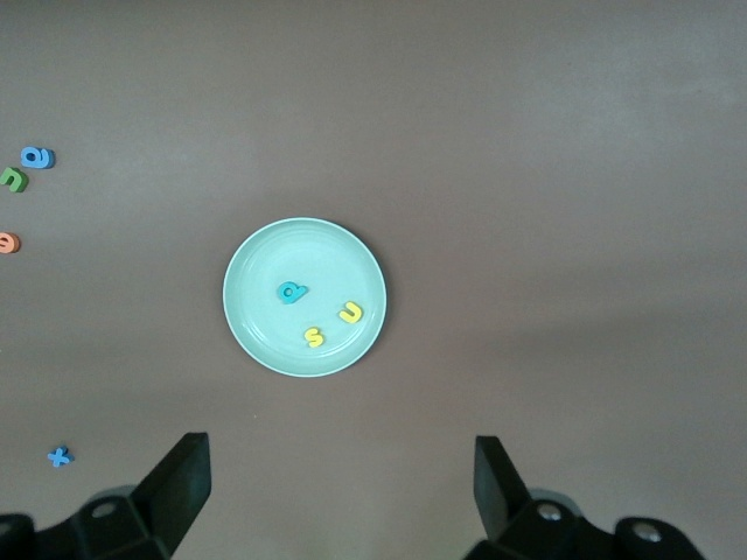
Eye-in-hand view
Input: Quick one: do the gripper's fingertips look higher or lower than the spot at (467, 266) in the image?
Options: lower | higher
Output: lower
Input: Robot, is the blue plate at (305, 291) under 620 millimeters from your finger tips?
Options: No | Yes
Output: Yes
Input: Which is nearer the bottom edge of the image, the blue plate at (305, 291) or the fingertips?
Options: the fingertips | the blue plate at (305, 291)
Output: the fingertips
